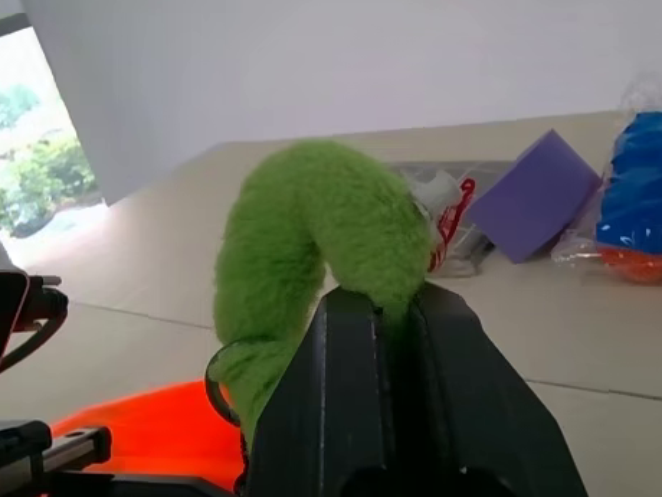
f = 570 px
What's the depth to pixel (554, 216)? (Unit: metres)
~0.352 metres
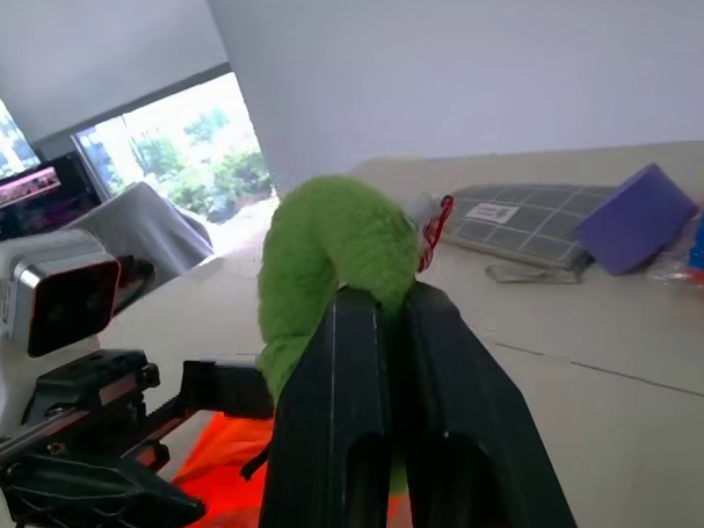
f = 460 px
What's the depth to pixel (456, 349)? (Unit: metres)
~0.070 metres
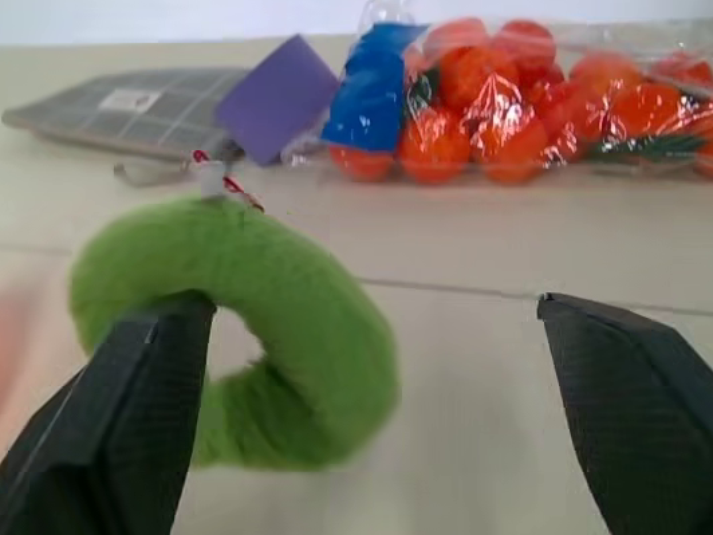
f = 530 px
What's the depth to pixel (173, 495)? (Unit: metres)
~0.074 metres
